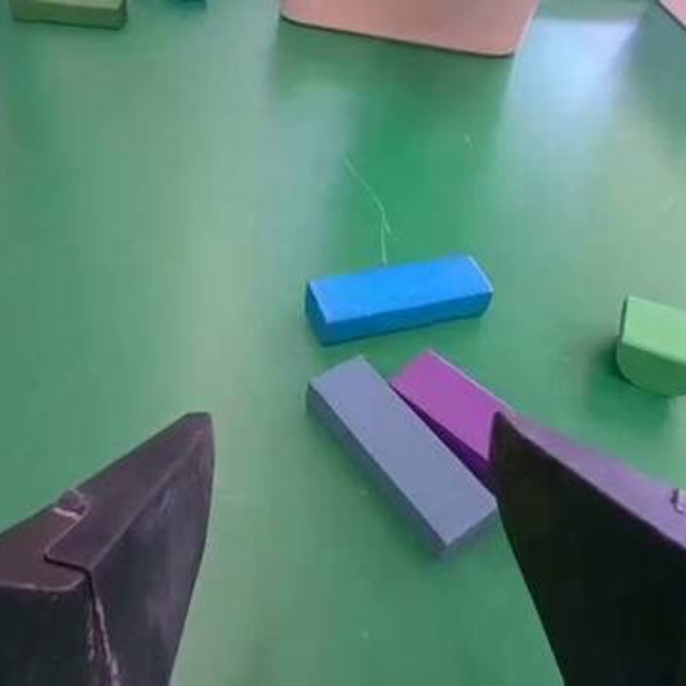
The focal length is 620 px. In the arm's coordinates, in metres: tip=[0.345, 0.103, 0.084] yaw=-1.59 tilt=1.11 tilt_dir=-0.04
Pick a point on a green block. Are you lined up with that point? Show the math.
Green block: at (669, 343)
Spot straight below the gripper: (330, 630)
Gap right in the picture: about 0.131 m
Gap up in the picture: about 0.100 m
Picture right, in the arm's axes = (cos(yaw), sin(yaw)) = (cos(-1.59), sin(-1.59)) = (-0.019, -1.000)
Picture up, in the arm's axes = (-sin(yaw), cos(yaw)) = (1.000, -0.019)
Move = gap right * picture right + gap up * picture up = 0.131 * (-0.019, -1.000) + 0.100 * (1.000, -0.019) = (0.098, -0.133) m
Target = tip + move = (0.345, 0.103) + (0.098, -0.133) = (0.443, -0.030) m
Length of the move = sqrt(0.098^2 + (-0.133)^2) = 0.165 m
Lined up (within 0.02 m)? 0.165 >= 0.02, so no
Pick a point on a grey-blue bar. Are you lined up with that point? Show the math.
Grey-blue bar: at (410, 473)
Spot straight below the gripper: (330, 630)
Gap right in the picture: about 0.026 m
Gap up in the picture: about 0.045 m
Picture right, in the arm's axes = (cos(yaw), sin(yaw)) = (cos(-1.59), sin(-1.59)) = (-0.019, -1.000)
Picture up, in the arm's axes = (-sin(yaw), cos(yaw)) = (1.000, -0.019)
Move = gap right * picture right + gap up * picture up = 0.026 * (-0.019, -1.000) + 0.045 * (1.000, -0.019) = (0.045, -0.027) m
Target = tip + move = (0.345, 0.103) + (0.045, -0.027) = (0.390, 0.076) m
Length of the move = sqrt(0.045^2 + (-0.027)^2) = 0.052 m
Lined up (within 0.02 m)? 0.052 >= 0.02, so no
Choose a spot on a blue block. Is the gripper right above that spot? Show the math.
Blue block: at (397, 298)
Spot straight below the gripper: (330, 630)
Gap right in the picture: about 0.029 m
Gap up in the picture: about 0.125 m
Picture right, in the arm's axes = (cos(yaw), sin(yaw)) = (cos(-1.59), sin(-1.59)) = (-0.019, -1.000)
Picture up, in the arm's axes = (-sin(yaw), cos(yaw)) = (1.000, -0.019)
Move = gap right * picture right + gap up * picture up = 0.029 * (-0.019, -1.000) + 0.125 * (1.000, -0.019) = (0.124, -0.031) m
Target = tip + move = (0.345, 0.103) + (0.124, -0.031) = (0.469, 0.072) m
Length of the move = sqrt(0.124^2 + (-0.031)^2) = 0.128 m
Lined up (within 0.02 m)? 0.128 >= 0.02, so no
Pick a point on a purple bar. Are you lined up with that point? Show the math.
Purple bar: at (458, 404)
Spot straight below the gripper: (330, 630)
Gap right in the picture: about 0.046 m
Gap up in the picture: about 0.072 m
Picture right, in the arm's axes = (cos(yaw), sin(yaw)) = (cos(-1.59), sin(-1.59)) = (-0.019, -1.000)
Picture up, in the arm's axes = (-sin(yaw), cos(yaw)) = (1.000, -0.019)
Move = gap right * picture right + gap up * picture up = 0.046 * (-0.019, -1.000) + 0.072 * (1.000, -0.019) = (0.071, -0.047) m
Target = tip + move = (0.345, 0.103) + (0.071, -0.047) = (0.416, 0.056) m
Length of the move = sqrt(0.071^2 + (-0.047)^2) = 0.085 m
Lined up (within 0.02 m)? 0.085 >= 0.02, so no
